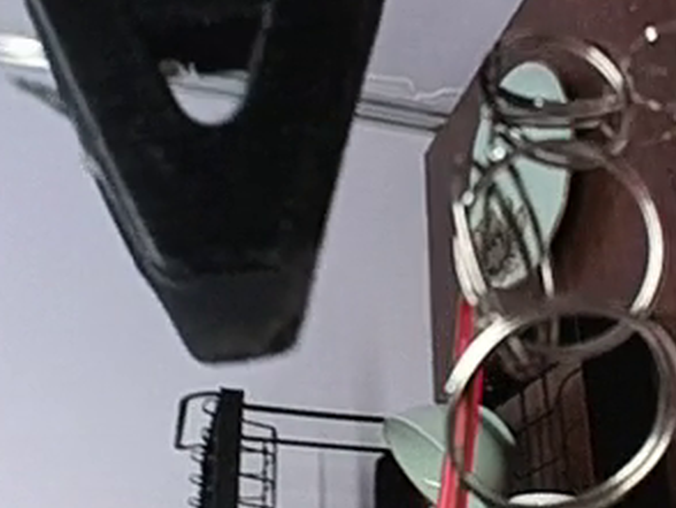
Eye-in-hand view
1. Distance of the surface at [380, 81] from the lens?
37.3 in
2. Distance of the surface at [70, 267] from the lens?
31.7 in
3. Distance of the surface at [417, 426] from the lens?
21.2 in
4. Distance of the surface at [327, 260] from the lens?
34.8 in
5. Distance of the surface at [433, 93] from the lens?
37.9 in
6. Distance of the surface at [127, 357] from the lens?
30.7 in
